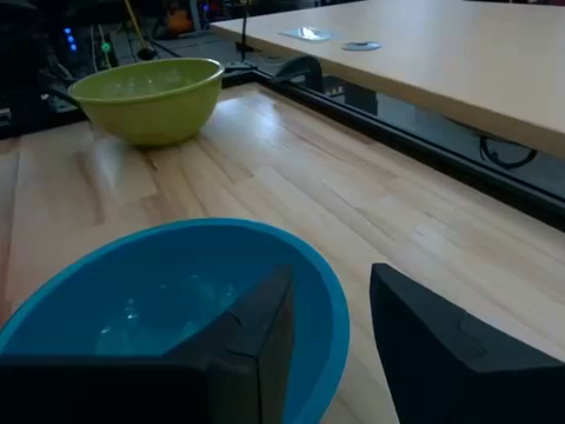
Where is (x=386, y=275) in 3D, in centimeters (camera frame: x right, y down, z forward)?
(2.6, 1.6, 9.6)

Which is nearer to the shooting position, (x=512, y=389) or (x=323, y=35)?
(x=512, y=389)

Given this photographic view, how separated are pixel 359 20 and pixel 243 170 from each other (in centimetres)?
73.5

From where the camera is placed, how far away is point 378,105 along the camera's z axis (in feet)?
1.926

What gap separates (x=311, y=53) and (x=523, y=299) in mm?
593

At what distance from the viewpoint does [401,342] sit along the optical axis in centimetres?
8.0

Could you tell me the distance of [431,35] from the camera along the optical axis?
0.740 meters

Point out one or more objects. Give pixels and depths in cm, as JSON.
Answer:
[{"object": "blue bowl", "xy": [168, 312], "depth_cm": 23.0}]

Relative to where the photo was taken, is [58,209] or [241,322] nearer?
[241,322]

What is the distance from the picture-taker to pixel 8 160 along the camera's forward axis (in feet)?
1.696

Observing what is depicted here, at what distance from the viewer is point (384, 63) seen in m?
0.606

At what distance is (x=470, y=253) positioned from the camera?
0.281 meters

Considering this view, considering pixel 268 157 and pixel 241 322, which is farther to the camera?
pixel 268 157

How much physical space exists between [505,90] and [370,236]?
295 millimetres

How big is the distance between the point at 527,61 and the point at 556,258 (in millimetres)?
400

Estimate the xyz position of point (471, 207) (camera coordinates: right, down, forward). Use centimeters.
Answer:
(16.6, -0.4, 32.8)

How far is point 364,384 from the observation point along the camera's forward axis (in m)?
0.205

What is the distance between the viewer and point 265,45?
85.2cm
